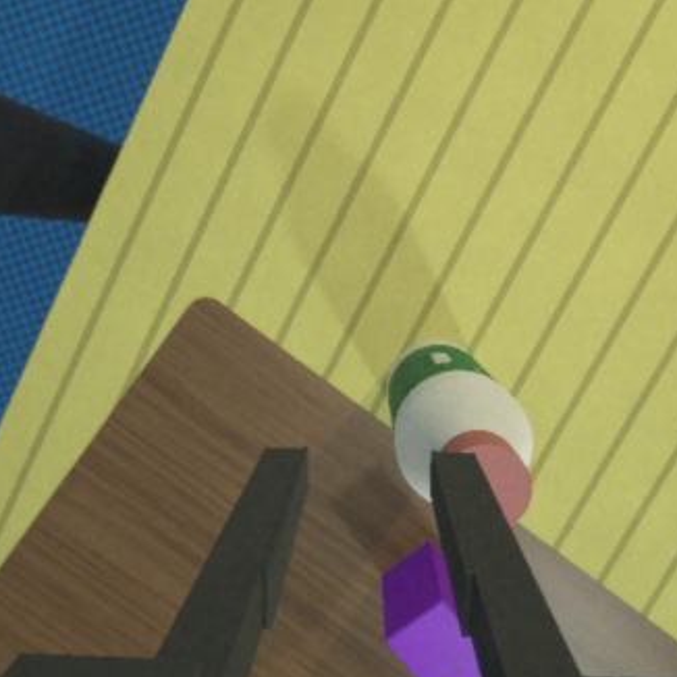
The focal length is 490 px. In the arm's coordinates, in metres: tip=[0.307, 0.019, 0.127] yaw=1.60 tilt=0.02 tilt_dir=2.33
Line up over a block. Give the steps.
Block: pixel (426, 624)
Where the gripper would land: (367, 343)
Offset right in the image: about 0.031 m
Offset up in the image: about -0.127 m
Image right, in the arm's axes = (cos(yaw), sin(yaw)) = (cos(1.60), sin(1.60)) = (-0.029, 1.000)
Image up, in the arm's axes = (-sin(yaw), cos(yaw)) = (-1.000, -0.029)
Move = offset right * image right + offset up * image up = 0.031 * (-0.029, 1.000) + (-0.127) * (-1.000, -0.029) = (0.126, 0.035) m
Target = tip + move = (0.307, 0.019) + (0.126, 0.035) = (0.433, 0.054) m
Distance to move = sqrt(0.126^2 + 0.035^2) = 0.131 m
Already lined up (within 0.02 m)? 0.131 >= 0.02, so no
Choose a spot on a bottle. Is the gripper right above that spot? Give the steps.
Bottle: pixel (457, 422)
Where the gripper would land: (367, 343)
Offset right in the image: about 0.032 m
Offset up in the image: about -0.009 m
Image right, in the arm's axes = (cos(yaw), sin(yaw)) = (cos(1.60), sin(1.60)) = (-0.029, 1.000)
Image up, in the arm's axes = (-sin(yaw), cos(yaw)) = (-1.000, -0.029)
Move = offset right * image right + offset up * image up = 0.032 * (-0.029, 1.000) + (-0.009) * (-1.000, -0.029) = (0.008, 0.032) m
Target = tip + move = (0.307, 0.019) + (0.008, 0.032) = (0.315, 0.051) m
Distance to move = sqrt(0.008^2 + 0.032^2) = 0.033 m
Lined up (within 0.02 m)? 0.033 >= 0.02, so no
